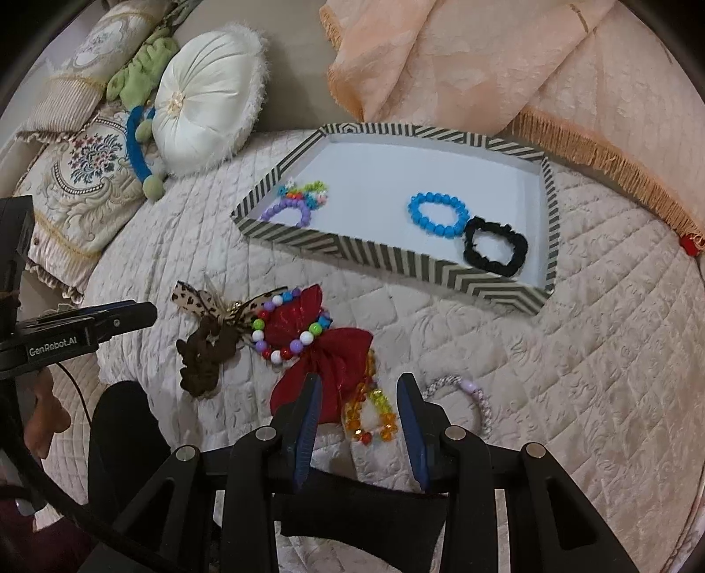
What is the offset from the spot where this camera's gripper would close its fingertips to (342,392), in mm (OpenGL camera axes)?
(-9, -15, -41)

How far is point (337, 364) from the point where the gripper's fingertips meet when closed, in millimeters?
48

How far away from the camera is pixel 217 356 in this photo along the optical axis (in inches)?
8.23

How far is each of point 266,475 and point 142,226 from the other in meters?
0.63

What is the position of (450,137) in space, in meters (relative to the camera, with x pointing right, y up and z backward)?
(0.127, 0.232, -0.290)

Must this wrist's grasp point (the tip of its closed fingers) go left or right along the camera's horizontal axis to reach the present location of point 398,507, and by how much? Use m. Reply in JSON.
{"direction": "right", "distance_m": 0.023}

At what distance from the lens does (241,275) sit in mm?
275

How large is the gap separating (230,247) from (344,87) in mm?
320

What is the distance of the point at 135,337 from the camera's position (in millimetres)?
270

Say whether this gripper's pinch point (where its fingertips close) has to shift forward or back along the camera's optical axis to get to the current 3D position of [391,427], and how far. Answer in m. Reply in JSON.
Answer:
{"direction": "forward", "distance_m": 0.038}

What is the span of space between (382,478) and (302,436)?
0.11 metres

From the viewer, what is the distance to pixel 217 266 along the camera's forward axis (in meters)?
0.29

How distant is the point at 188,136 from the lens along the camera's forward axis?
15.40 inches

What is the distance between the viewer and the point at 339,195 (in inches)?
11.89

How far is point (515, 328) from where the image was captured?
0.19 meters

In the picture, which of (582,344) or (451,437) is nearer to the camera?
(451,437)

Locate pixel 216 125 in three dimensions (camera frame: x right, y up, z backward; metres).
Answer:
(-0.265, 0.359, -0.380)

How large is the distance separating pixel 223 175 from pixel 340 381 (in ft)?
1.55

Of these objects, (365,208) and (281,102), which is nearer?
(365,208)

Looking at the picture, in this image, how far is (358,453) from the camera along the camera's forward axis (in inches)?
6.52

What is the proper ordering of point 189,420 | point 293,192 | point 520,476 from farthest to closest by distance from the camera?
point 293,192 → point 189,420 → point 520,476

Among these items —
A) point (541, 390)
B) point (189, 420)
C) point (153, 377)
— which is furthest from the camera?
point (153, 377)

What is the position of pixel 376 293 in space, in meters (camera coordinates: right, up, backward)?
(0.018, 0.016, -0.229)

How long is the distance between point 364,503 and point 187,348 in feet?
0.62

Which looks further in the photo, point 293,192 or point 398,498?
point 293,192

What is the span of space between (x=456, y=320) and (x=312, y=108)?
0.53 m

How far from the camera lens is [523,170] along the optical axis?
270 millimetres
